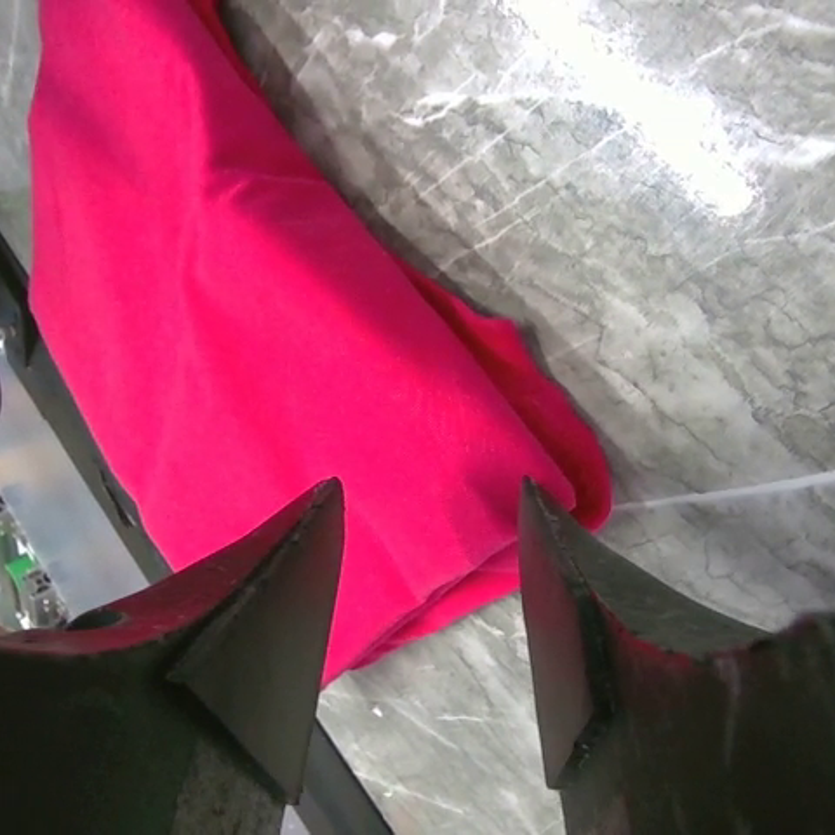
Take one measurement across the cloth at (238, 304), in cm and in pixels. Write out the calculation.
Physical size ≈ 23.7 cm
Edge pixels: (42, 41), (468, 612)
Size in pixels = √((468 - 42)² + (612 - 41)²) = 712 px
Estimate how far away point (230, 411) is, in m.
0.220
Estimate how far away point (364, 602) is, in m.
0.232
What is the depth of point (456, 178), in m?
0.171
